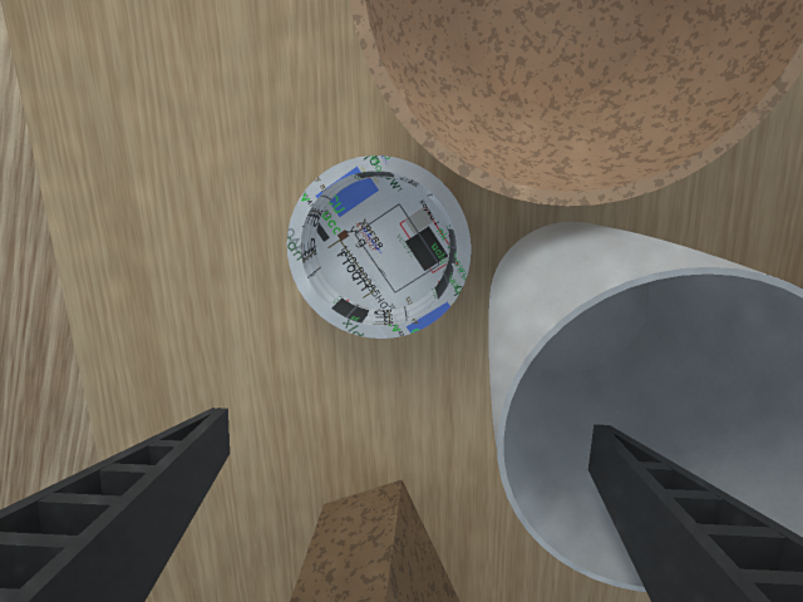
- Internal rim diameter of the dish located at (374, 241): 5.3cm
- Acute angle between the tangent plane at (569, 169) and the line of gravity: 25 degrees
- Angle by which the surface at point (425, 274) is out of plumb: 90 degrees
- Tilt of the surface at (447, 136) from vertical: 17 degrees
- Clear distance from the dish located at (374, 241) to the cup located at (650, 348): 0.9cm
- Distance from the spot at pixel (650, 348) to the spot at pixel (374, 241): 10.0cm
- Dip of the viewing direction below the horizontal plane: 73 degrees
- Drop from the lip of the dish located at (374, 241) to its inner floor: 1.1cm
